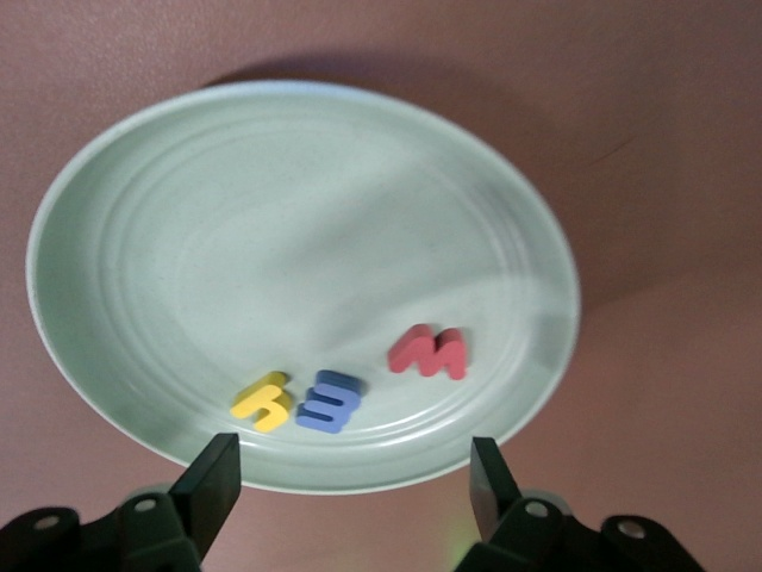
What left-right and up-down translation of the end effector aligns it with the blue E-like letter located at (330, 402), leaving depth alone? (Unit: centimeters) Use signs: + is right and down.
-1.5, -0.5
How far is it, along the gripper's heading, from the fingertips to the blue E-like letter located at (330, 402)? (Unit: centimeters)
5.4
